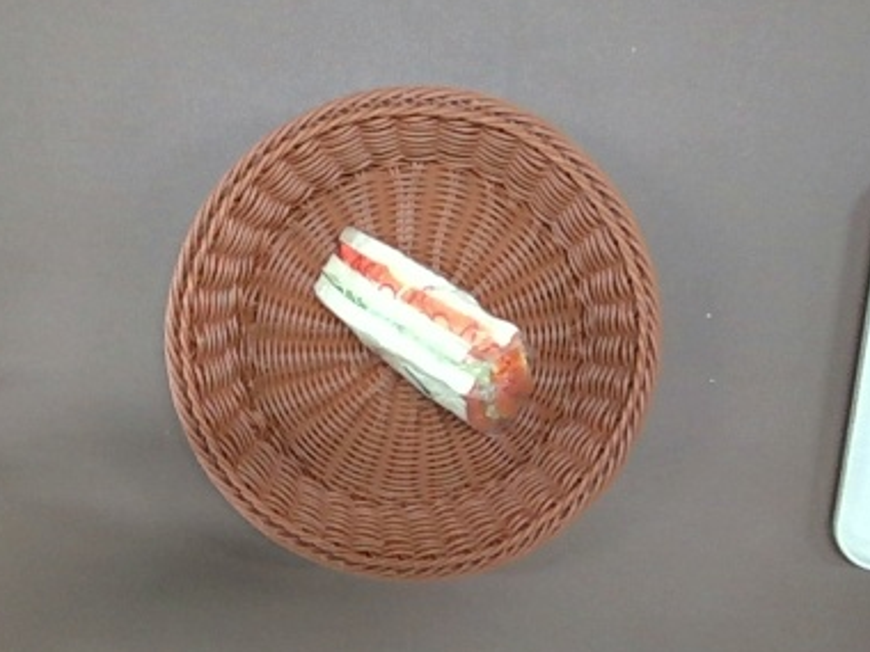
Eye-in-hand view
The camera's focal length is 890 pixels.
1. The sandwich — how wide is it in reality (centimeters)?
5.6
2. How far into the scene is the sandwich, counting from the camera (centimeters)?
48.0
